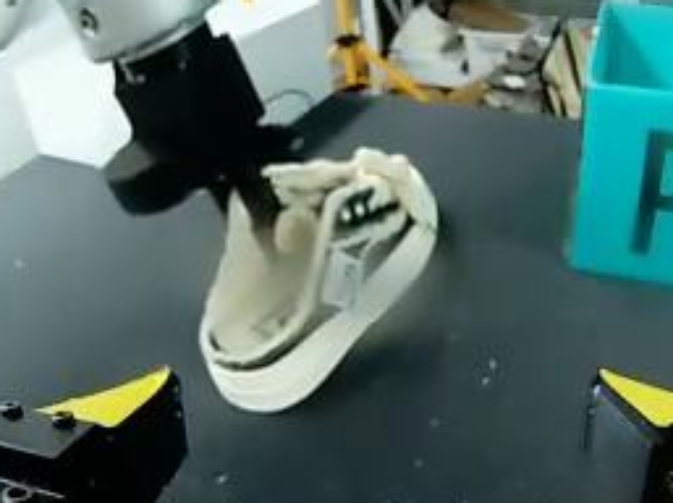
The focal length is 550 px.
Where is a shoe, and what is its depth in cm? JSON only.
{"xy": [291, 302], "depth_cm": 35.9}
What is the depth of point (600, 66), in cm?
44.1
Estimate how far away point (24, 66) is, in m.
0.645
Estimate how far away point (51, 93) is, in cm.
64.3
